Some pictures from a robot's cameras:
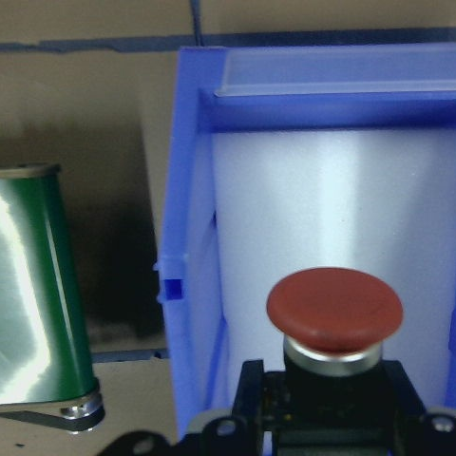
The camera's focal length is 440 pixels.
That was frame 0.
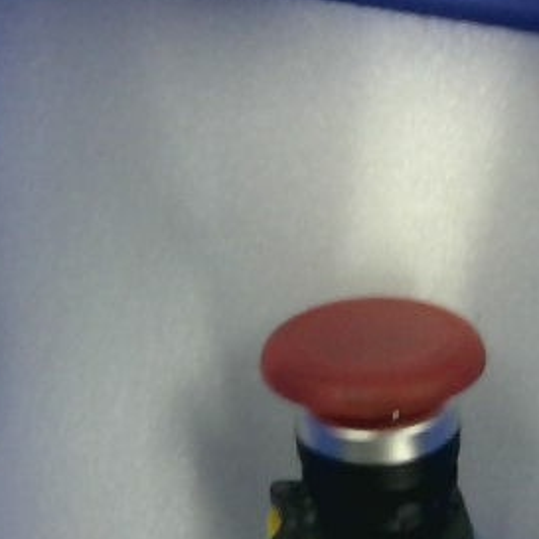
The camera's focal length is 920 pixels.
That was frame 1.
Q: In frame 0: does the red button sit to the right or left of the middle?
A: right
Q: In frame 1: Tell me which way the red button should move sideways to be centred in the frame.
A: left
